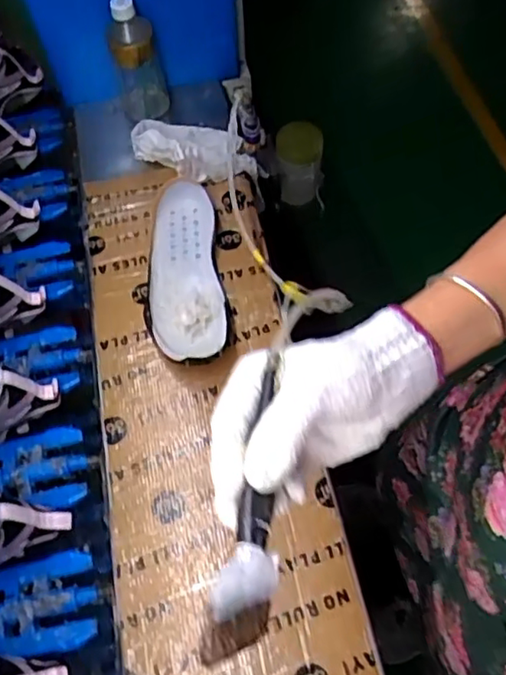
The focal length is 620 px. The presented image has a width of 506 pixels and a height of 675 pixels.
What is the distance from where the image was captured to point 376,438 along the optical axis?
37.8 cm

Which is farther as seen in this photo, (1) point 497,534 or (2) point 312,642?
(2) point 312,642

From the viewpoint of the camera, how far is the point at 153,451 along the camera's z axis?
0.679m

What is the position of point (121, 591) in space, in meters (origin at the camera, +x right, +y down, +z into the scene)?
(-0.128, 0.245, 0.610)

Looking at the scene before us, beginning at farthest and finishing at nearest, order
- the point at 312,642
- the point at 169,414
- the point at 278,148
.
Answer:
1. the point at 278,148
2. the point at 169,414
3. the point at 312,642

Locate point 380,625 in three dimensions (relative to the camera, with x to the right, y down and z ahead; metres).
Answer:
(0.233, 0.529, 1.171)

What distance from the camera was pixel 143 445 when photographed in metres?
0.682

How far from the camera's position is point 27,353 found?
0.770 m

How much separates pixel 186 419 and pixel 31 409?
175 millimetres

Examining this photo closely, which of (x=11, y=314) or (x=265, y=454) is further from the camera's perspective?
(x=11, y=314)

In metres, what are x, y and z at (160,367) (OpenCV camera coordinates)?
(-0.110, 0.035, 0.727)

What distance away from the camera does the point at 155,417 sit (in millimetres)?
696

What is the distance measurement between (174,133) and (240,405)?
1.986ft

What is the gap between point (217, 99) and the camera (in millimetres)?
900

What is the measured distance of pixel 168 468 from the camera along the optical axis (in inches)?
26.30

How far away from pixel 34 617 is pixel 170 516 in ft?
0.543

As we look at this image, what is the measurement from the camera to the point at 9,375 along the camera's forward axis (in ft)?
2.177

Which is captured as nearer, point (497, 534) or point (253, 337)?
point (497, 534)

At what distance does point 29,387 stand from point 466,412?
1.513 feet

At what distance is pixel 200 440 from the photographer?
68.0 cm

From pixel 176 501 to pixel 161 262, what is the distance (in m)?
0.290

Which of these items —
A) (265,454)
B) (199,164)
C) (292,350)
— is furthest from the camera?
(199,164)

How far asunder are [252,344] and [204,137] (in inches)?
13.08
